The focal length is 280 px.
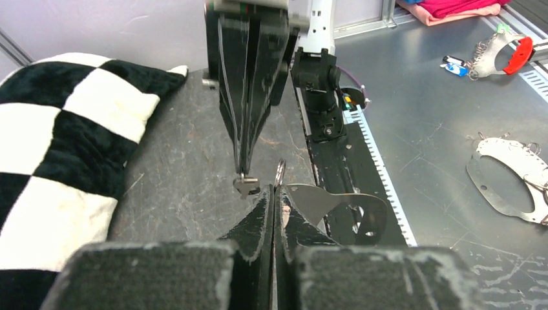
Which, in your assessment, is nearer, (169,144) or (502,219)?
(502,219)

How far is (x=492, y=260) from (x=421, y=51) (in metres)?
0.505

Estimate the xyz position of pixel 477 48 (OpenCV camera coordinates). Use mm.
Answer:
(464, -250, 643)

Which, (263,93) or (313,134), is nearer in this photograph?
(263,93)

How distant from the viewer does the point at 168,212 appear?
549 millimetres

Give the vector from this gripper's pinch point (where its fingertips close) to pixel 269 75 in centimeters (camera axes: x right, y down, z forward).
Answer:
(-0.5, -8.1, 7.0)

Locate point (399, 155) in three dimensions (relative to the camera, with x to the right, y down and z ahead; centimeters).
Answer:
(22.8, 0.0, 52.5)

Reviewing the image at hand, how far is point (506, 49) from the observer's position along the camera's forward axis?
2.076 feet

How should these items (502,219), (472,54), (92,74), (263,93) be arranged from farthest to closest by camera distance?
(472,54) → (92,74) → (502,219) → (263,93)

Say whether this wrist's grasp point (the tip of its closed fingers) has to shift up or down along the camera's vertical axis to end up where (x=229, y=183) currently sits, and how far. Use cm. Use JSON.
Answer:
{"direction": "down", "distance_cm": 3.7}

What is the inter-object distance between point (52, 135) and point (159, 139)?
0.214 meters

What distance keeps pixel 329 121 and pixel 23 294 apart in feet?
1.857

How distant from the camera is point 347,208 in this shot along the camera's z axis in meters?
0.485

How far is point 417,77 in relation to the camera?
0.637 metres

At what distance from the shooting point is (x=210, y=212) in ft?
1.744

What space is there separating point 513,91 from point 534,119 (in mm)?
78

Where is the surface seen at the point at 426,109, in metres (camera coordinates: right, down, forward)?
(0.308, -0.097, 0.578)

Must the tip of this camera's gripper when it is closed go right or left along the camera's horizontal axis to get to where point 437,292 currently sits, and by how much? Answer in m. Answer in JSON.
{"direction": "right", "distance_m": 0.019}

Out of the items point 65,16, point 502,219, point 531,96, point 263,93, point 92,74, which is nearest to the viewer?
point 263,93

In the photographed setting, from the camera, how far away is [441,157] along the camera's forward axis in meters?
0.507

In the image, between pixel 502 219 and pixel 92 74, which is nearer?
pixel 502 219

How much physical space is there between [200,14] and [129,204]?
0.516 meters

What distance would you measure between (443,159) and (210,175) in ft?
1.474

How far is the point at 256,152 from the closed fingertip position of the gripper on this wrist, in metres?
0.451

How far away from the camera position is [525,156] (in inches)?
18.59

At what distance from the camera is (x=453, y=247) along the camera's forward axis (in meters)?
0.416

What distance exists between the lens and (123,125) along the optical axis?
59.3 centimetres
